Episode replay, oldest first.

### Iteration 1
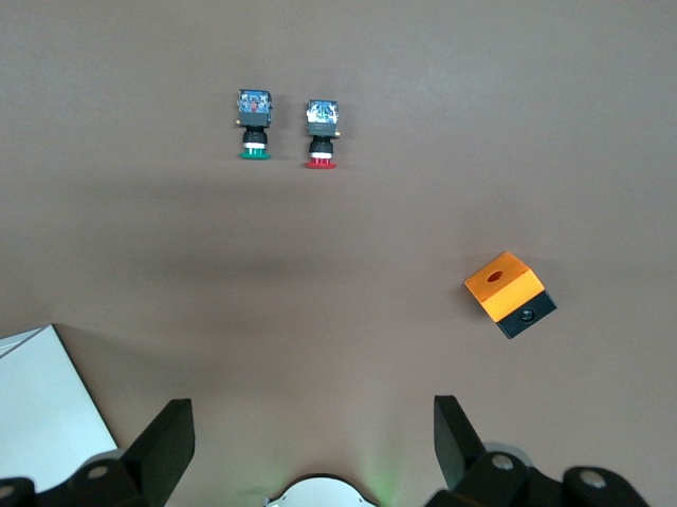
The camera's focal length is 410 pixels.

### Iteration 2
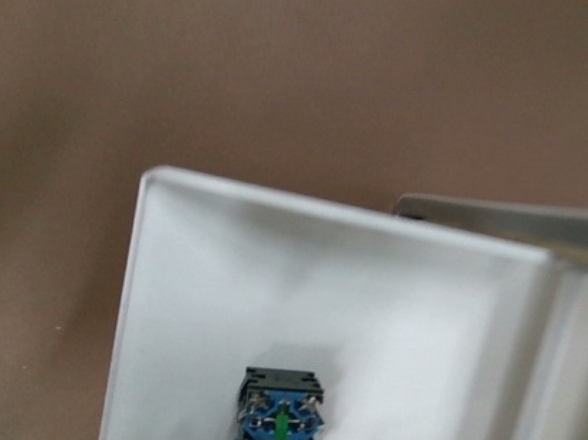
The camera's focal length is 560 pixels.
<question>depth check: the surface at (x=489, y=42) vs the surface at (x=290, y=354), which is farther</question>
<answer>The surface at (x=489, y=42) is farther.</answer>
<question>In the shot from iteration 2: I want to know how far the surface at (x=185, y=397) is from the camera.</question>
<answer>9.3 inches.</answer>
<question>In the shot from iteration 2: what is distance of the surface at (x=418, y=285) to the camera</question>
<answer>Roughly 8.8 inches.</answer>
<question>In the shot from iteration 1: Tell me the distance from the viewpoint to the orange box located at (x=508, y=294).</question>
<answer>Depth: 19.3 inches.</answer>
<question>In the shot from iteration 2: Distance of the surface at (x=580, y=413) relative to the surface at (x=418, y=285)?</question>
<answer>3.3 inches or so.</answer>
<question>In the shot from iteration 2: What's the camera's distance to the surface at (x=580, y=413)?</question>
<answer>Approximately 8.3 inches.</answer>
